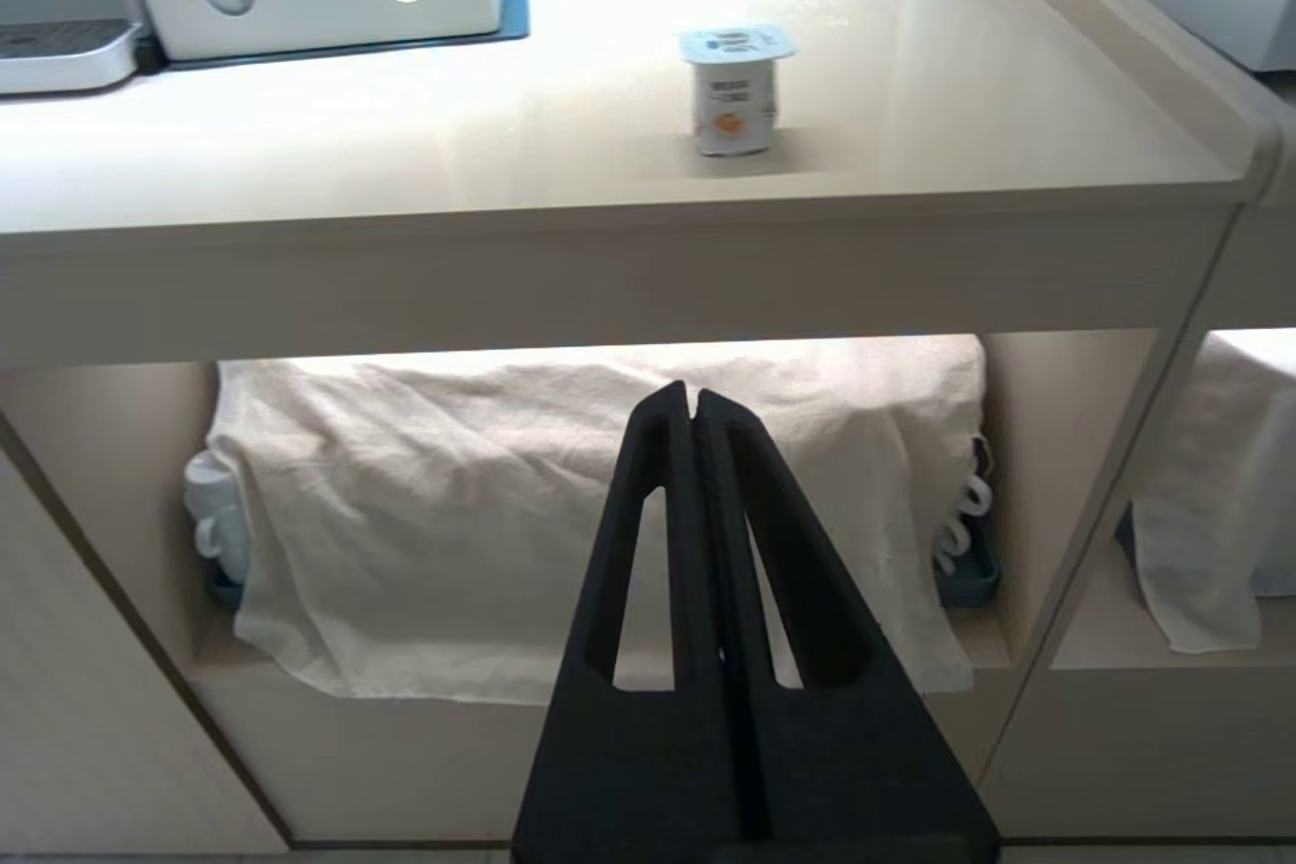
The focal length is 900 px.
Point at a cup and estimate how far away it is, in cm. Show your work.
Pixel: (737, 86)
Opposite edges: (733, 27), (745, 153)
Span in the image = √((745 − 733)² + (153 − 27)²) = 127 px
Actual span ≈ 7.3 cm
Distance from the camera = focal length × actual span ÷ span in the image = 900 × 7.3 ÷ 127 = 51.7 cm
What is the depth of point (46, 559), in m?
0.73
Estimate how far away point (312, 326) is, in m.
0.58
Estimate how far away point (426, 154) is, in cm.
58.2
